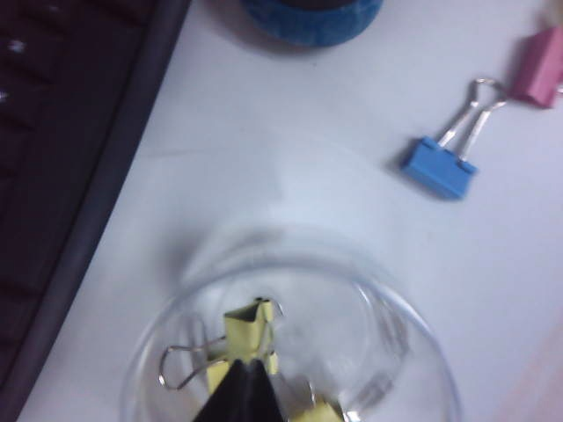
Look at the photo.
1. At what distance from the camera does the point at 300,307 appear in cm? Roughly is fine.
18
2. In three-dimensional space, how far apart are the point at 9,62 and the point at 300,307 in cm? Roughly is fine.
15
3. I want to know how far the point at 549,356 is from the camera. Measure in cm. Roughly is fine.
17
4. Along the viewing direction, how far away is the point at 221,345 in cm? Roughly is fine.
18
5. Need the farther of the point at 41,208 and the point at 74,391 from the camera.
point at 74,391
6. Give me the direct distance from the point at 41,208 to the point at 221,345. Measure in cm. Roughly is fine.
9
